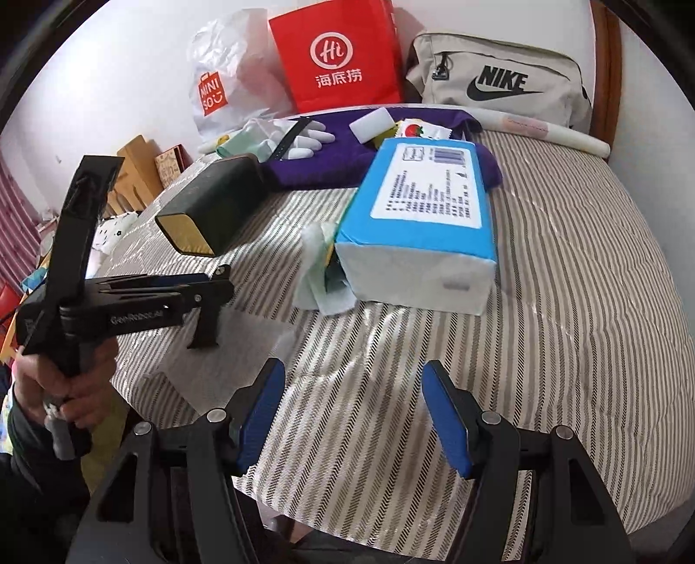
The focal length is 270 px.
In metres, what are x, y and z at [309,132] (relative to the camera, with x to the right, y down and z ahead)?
(-0.067, -0.250, 0.352)

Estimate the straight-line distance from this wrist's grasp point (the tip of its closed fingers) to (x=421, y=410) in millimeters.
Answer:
49

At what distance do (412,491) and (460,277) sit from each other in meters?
0.121

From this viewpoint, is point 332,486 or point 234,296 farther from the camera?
point 234,296

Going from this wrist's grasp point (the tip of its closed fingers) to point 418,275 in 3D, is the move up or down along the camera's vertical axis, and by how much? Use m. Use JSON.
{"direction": "up", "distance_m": 0.047}

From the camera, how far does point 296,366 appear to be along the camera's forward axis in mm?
169

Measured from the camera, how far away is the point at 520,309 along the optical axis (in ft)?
0.530

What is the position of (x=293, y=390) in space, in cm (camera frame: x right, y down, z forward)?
(-3.8, 6.0, 16.0)

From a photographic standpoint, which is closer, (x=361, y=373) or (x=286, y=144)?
(x=361, y=373)

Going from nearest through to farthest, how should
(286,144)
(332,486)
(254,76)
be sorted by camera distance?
(332,486), (286,144), (254,76)

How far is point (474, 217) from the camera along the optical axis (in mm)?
136

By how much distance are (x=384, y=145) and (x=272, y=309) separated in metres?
0.172

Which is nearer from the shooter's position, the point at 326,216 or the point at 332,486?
the point at 332,486

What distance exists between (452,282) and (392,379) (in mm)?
67

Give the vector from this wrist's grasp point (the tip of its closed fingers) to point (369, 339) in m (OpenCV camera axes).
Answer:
(0.009, -0.008, 0.042)

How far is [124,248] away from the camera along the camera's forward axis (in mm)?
348

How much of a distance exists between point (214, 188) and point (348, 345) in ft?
0.685

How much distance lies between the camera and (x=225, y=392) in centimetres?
16.4

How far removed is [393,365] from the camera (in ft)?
0.519

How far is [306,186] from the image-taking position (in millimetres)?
296

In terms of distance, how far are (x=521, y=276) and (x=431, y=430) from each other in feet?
0.437

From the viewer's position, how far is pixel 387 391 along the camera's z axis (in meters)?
0.150

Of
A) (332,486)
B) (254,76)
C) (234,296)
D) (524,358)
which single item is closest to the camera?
(332,486)

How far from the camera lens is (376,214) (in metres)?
0.150

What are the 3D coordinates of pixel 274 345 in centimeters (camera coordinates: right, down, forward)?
(-5.6, 3.6, 18.1)

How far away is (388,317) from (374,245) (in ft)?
0.193

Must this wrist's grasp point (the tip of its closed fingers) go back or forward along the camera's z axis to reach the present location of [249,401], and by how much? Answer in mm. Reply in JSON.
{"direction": "back", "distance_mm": 48}
